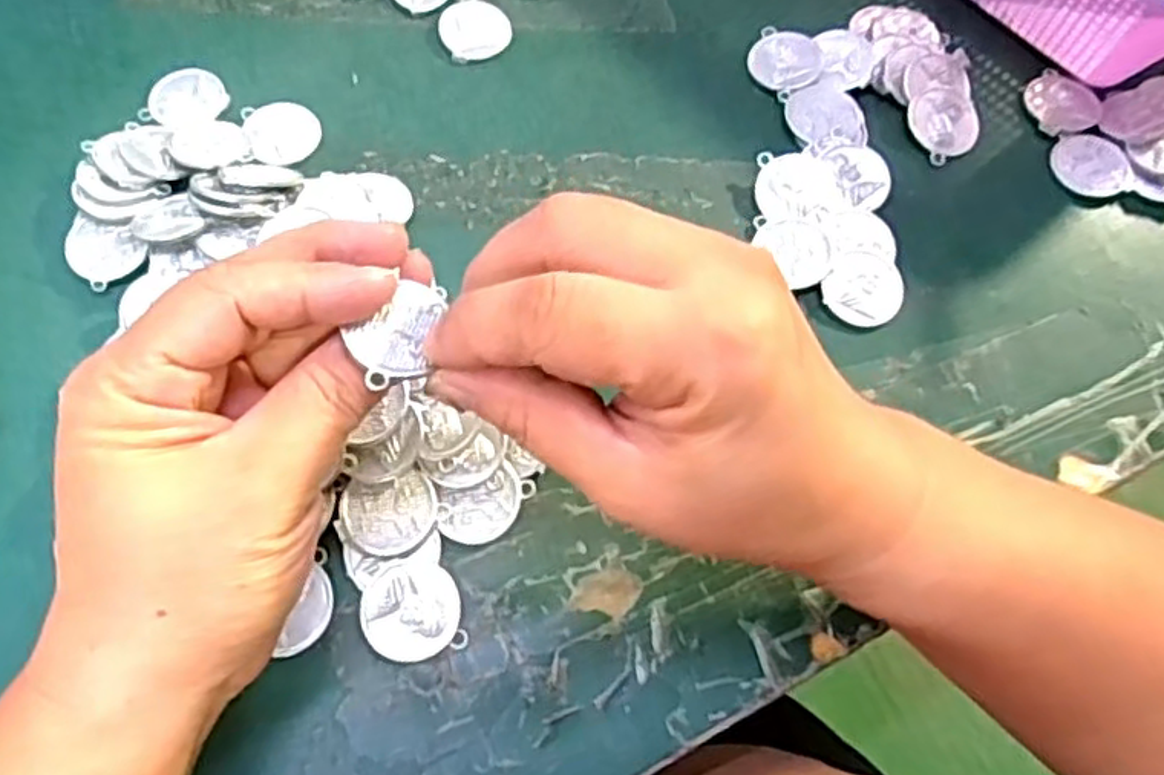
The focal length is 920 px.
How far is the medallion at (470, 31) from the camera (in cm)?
38.9
